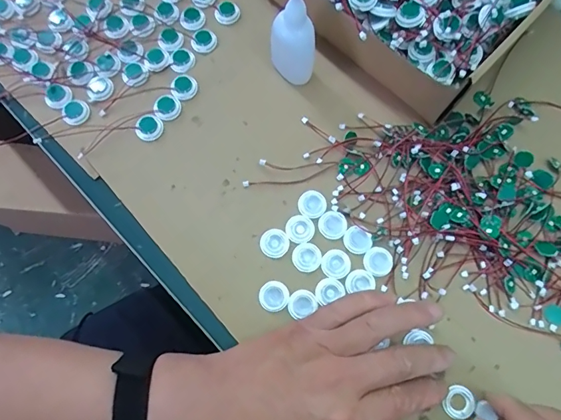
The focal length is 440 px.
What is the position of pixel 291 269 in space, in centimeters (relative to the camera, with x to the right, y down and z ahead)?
(0.9, 4.7, 34.6)

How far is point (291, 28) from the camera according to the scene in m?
0.332

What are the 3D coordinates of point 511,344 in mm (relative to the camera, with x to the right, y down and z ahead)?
(175, 102, 331)

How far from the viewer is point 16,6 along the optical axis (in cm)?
40.2

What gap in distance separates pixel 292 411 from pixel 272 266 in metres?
0.113

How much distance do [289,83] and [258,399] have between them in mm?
256

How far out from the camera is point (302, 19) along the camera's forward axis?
32.5 cm

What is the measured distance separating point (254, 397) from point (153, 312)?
0.932 ft

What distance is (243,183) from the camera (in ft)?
1.188

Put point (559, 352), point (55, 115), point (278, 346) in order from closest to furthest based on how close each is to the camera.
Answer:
1. point (278, 346)
2. point (559, 352)
3. point (55, 115)

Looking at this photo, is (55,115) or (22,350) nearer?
(22,350)

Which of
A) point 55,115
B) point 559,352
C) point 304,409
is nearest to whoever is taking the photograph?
point 304,409

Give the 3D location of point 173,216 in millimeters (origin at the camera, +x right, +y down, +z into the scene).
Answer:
(-88, 5, 360)

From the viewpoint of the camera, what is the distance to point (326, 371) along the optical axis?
279 millimetres

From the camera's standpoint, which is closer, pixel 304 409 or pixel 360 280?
pixel 304 409

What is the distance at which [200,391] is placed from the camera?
10.83 inches

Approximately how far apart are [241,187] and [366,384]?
179mm

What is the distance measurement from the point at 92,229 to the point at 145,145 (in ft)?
2.634

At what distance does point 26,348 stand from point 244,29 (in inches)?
12.33

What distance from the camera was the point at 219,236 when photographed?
356 millimetres

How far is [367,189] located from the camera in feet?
1.182

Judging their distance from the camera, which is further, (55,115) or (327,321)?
(55,115)

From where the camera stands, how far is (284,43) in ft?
1.140
